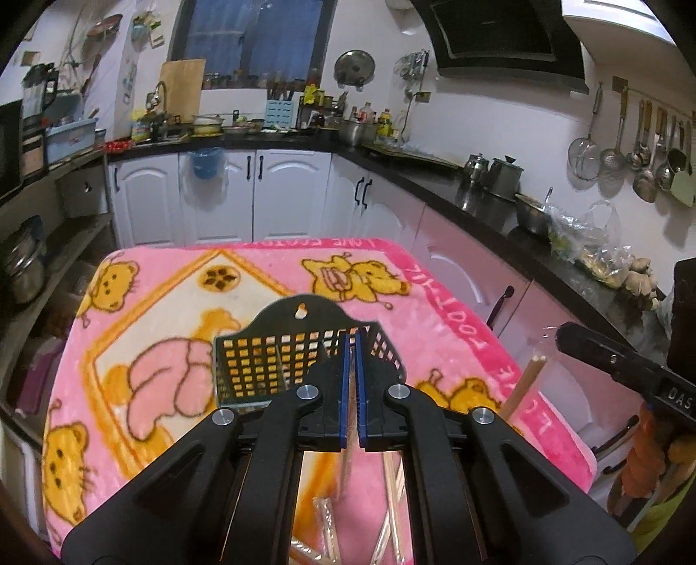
[request] I need to know which is nearer the camera, the point at [295, 401] or the point at [535, 85].
[reply] point at [295, 401]
[request] quick check: the point at [309, 67] or the point at [441, 62] closer to cam?
[reply] point at [441, 62]
[request] How far is the point at [309, 67] away from the point at [498, 331] in cm?
[reply] 200
[request] Relative to the point at [182, 392], how far back does the point at [498, 331] sit in cm?
[reply] 24
[request] Tell me the distance from the viewpoint to the point at [162, 98]. (in cm)
[reply] 101
